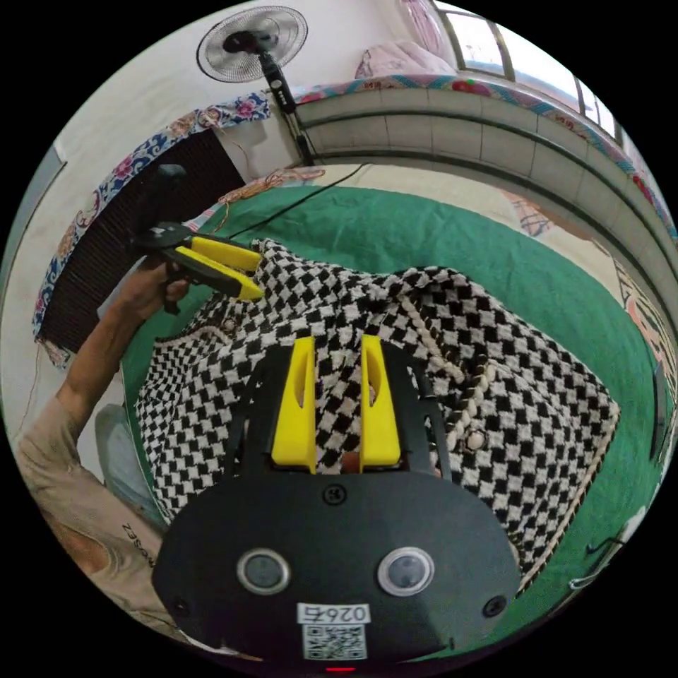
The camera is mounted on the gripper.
Which lies at the greater depth: the spot at pixel (x=205, y=311) or the spot at pixel (x=491, y=244)? It would be the spot at pixel (x=205, y=311).
distance camera the spot at pixel (x=238, y=217) I'd say 53.9 cm.
Please verify whether the lens is less than 20 cm from the spot at pixel (x=251, y=212). no
What's the camera depth reading for the spot at pixel (x=236, y=198)? About 61.7 cm from the camera.
What's the spatial distance between the spot at pixel (x=251, y=212) and the spot at pixel (x=205, y=311)? It's about 38.7 cm.
Please report the distance between the lens and the spot at pixel (x=361, y=241). The spot at pixel (x=361, y=241) sits about 32.2 cm away.
